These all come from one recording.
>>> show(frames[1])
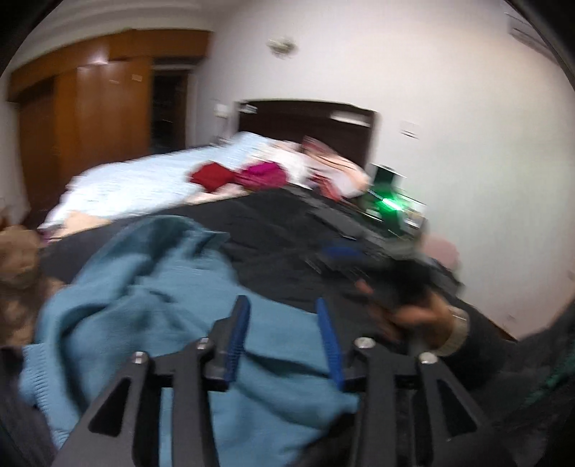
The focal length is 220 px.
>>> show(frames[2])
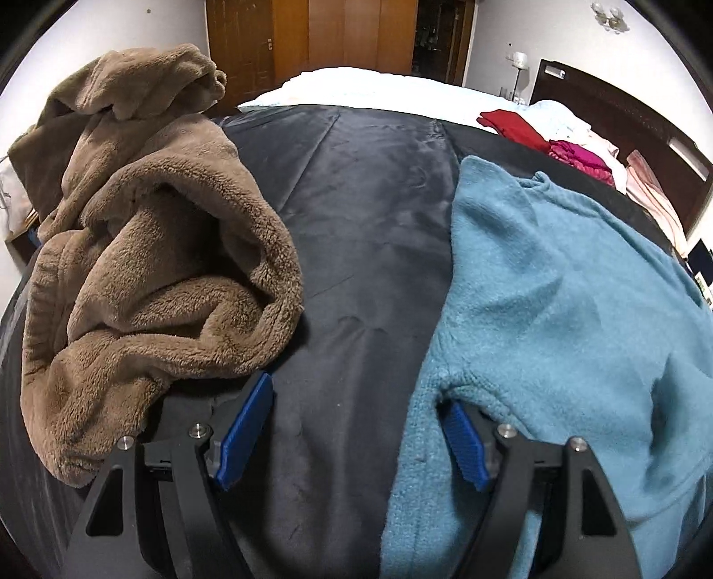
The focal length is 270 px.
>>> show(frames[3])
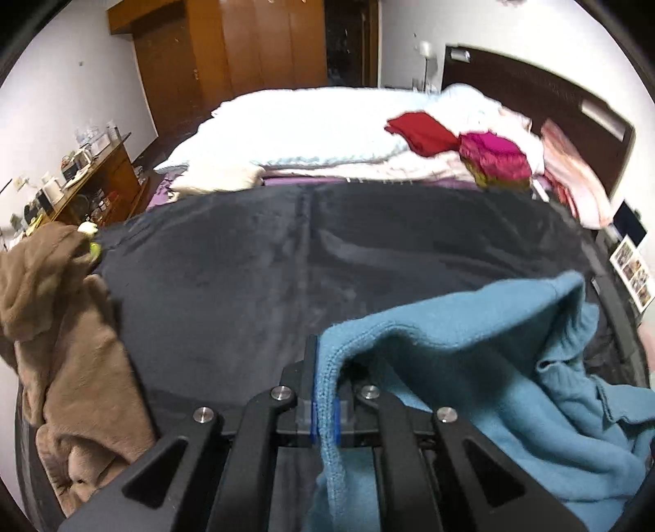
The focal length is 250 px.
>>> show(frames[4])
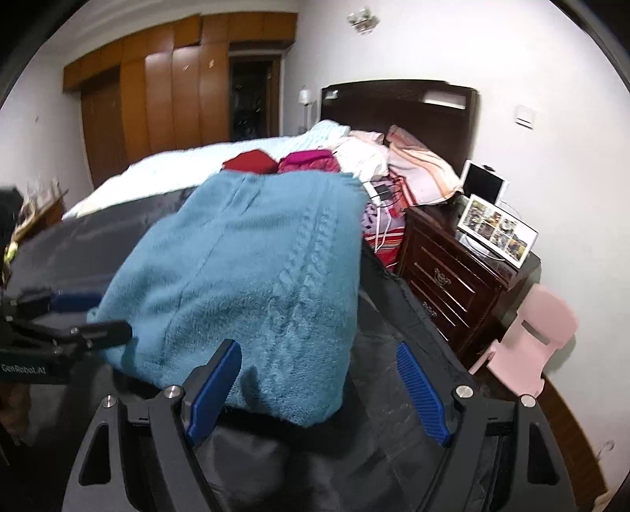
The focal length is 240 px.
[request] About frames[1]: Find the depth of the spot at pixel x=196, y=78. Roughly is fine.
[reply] 2.8 m
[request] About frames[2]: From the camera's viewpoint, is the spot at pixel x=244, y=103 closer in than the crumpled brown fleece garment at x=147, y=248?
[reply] no
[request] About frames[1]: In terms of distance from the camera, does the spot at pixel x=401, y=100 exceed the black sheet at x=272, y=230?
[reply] yes
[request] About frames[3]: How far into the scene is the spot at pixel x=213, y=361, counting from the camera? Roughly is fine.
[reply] 0.2 m
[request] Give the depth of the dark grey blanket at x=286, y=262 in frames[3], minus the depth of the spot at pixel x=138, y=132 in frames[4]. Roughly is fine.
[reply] -1.8 m
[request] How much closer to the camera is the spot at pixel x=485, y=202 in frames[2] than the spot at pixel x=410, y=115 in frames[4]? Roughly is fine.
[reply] 0.9 m
